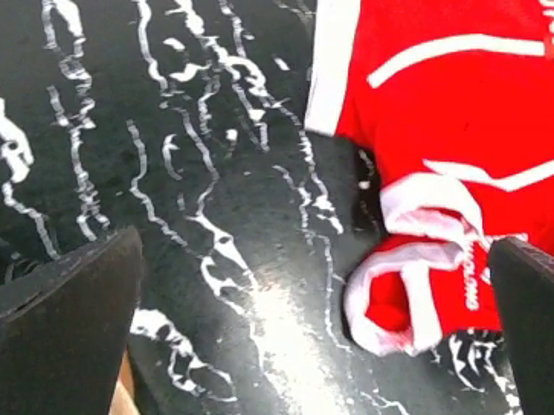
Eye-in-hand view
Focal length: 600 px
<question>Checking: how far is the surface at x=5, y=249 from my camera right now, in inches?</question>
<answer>Approximately 10.0 in.</answer>
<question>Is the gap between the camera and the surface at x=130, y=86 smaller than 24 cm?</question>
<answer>No</answer>
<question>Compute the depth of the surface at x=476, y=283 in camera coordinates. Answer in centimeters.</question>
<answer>The surface at x=476, y=283 sits about 35.0 cm away.</answer>
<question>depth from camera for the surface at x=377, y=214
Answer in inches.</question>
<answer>15.0 in from the camera.</answer>
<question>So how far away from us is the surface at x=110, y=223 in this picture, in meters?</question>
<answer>0.348 m or so.</answer>
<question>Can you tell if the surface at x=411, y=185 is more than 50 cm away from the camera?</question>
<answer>No</answer>
